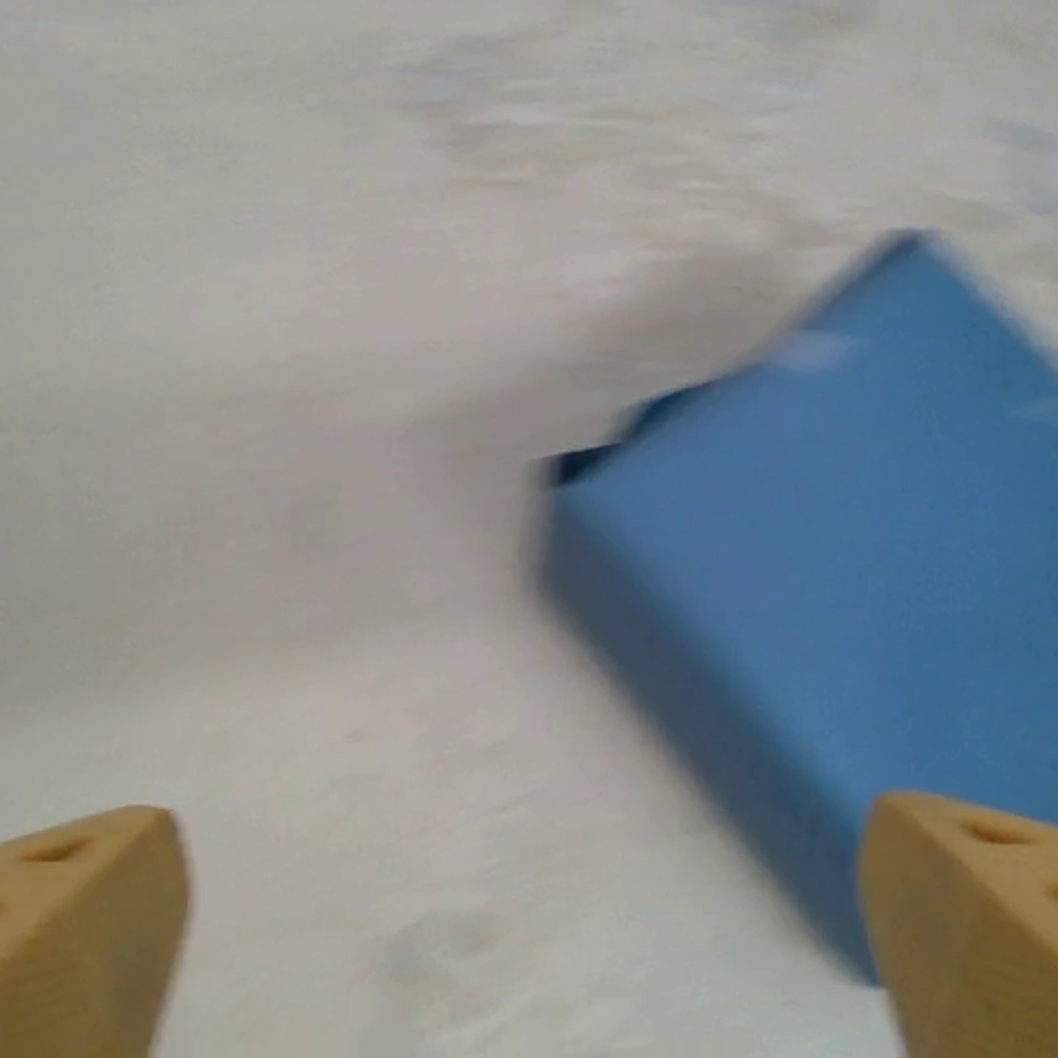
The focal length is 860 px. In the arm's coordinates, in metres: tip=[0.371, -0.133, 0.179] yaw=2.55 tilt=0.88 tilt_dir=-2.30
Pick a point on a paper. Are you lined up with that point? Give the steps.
Paper: pixel (915, 598)
Going straight down, the gripper lands at: (421, 877)
Offset right in the image ≈ 0.115 m
Offset up in the image ≈ 0.064 m
Image right, in the arm's axes = (cos(yaw), sin(yaw)) = (cos(2.55), sin(2.55)) = (-0.830, 0.558)
Image up, in the arm's axes = (-sin(yaw), cos(yaw)) = (-0.558, -0.830)
Move = offset right × image right + offset up × image up = 0.115 × (-0.830, 0.558) + 0.064 × (-0.558, -0.830) = (-0.131, 0.011) m
Goal = tip + move = (0.371, -0.133) + (-0.131, 0.011) = (0.240, -0.122) m
Distance to move = √((-0.131)² + 0.011²) = 0.131 m
Lined up (within 0.02 m)? 0.131 ≥ 0.02, so no
